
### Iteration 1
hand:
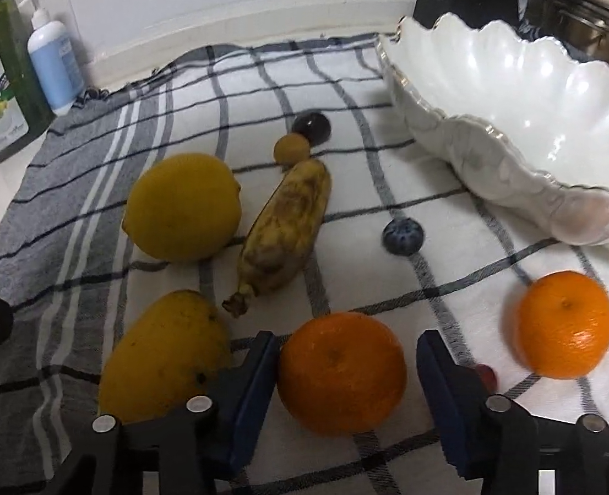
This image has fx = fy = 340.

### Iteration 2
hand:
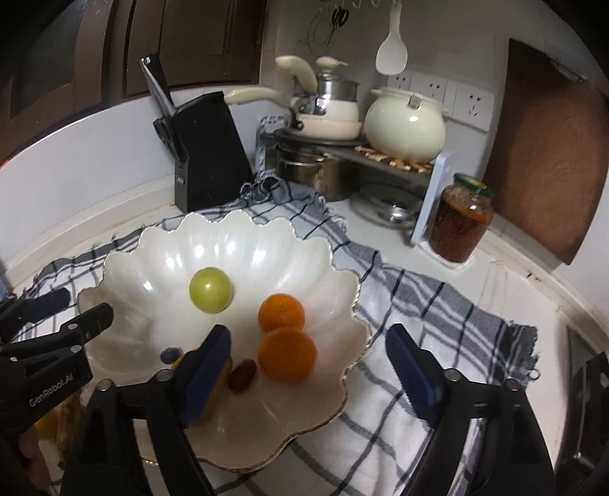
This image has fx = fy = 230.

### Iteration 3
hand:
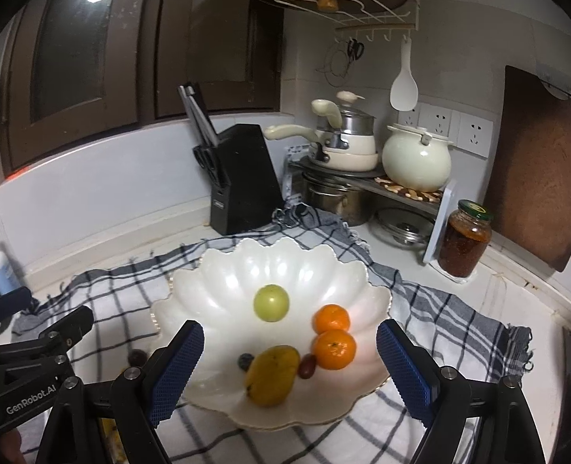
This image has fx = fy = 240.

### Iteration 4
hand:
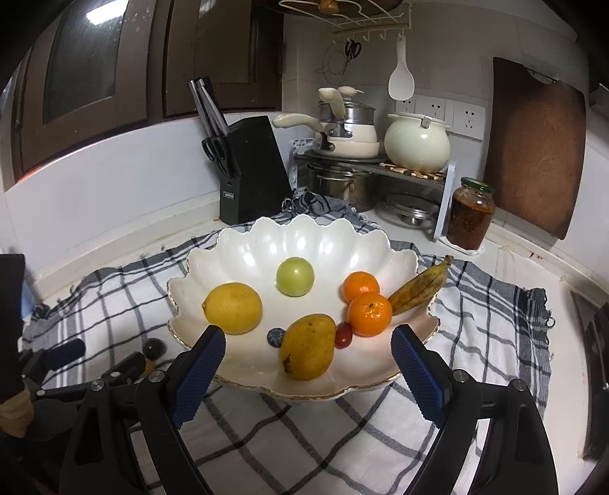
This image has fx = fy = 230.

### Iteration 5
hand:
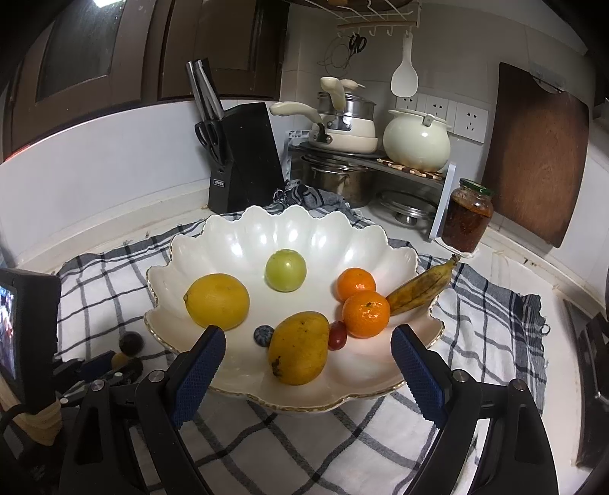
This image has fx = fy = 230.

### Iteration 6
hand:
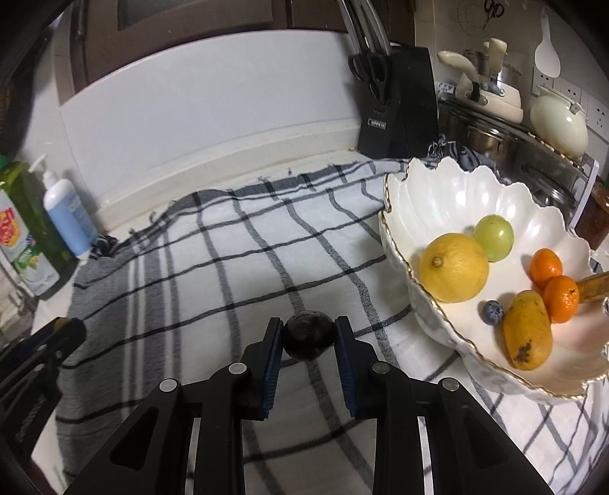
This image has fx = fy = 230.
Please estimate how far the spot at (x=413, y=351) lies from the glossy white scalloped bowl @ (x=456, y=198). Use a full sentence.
The 3D distance between the spot at (x=413, y=351) and the glossy white scalloped bowl @ (x=456, y=198) comes to 19.1 centimetres.
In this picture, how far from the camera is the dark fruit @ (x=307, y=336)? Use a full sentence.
In camera coordinates, the dark fruit @ (x=307, y=336) has a depth of 10.7 centimetres.
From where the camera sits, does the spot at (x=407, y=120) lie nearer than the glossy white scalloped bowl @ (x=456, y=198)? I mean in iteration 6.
no
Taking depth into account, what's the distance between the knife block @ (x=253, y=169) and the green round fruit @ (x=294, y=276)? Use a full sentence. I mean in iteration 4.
distance from the knife block @ (x=253, y=169) to the green round fruit @ (x=294, y=276) is roughly 27.5 centimetres
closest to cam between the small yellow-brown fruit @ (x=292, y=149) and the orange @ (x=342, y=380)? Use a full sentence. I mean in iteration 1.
In the depth comparison of the small yellow-brown fruit @ (x=292, y=149) and the orange @ (x=342, y=380), the closer one is the orange.
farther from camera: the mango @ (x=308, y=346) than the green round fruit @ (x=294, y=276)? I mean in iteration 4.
no
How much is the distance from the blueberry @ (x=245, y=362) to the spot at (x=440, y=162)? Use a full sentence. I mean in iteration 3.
Taking depth into account, the blueberry @ (x=245, y=362) and the spot at (x=440, y=162) are 48.6 centimetres apart.
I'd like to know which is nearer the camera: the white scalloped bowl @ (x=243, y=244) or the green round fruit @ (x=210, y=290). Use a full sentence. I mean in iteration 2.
Looking at the white scalloped bowl @ (x=243, y=244) and the green round fruit @ (x=210, y=290), what sits nearer the lens is the green round fruit.
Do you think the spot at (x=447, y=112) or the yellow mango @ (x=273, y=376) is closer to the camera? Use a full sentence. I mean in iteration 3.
Looking at the spot at (x=447, y=112) and the yellow mango @ (x=273, y=376), what sits nearer the lens is the yellow mango @ (x=273, y=376).
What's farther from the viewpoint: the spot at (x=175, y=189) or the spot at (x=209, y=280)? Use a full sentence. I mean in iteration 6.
Comparing the spot at (x=209, y=280) and the spot at (x=175, y=189), the more distant object is the spot at (x=175, y=189).
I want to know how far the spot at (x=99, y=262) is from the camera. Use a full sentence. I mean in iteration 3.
The camera sees the spot at (x=99, y=262) at a depth of 41.7 centimetres.
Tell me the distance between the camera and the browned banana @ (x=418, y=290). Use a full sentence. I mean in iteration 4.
Along the camera's viewing axis, the browned banana @ (x=418, y=290) is 20.3 centimetres out.
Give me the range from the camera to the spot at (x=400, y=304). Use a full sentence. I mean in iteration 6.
The spot at (x=400, y=304) appears at a camera distance of 18.1 centimetres.
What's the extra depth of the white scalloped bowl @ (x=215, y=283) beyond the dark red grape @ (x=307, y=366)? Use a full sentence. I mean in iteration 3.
Depth-wise, the white scalloped bowl @ (x=215, y=283) exceeds the dark red grape @ (x=307, y=366) by 10.5 centimetres.
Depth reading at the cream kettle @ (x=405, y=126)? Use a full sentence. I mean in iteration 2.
Relative to the camera, the cream kettle @ (x=405, y=126) sits at a depth of 32.0 centimetres.
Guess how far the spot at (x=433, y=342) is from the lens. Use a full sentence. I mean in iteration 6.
The range from the camera to the spot at (x=433, y=342) is 15.4 centimetres.
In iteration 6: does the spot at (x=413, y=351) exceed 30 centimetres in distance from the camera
no
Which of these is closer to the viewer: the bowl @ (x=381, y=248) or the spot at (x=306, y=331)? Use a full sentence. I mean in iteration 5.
Of the bowl @ (x=381, y=248) and the spot at (x=306, y=331), the camera is closer to the spot at (x=306, y=331).
